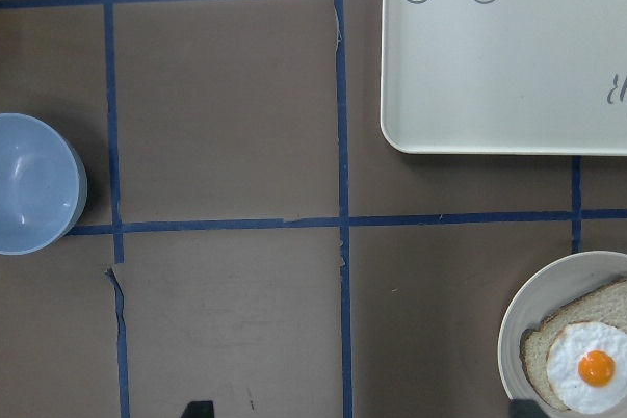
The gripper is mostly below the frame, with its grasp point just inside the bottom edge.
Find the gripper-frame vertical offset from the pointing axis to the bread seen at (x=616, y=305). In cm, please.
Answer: down: 4.2
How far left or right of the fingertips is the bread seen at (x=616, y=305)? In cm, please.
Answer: right: 28.5
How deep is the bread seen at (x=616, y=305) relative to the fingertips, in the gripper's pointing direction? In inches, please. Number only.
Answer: 12.5
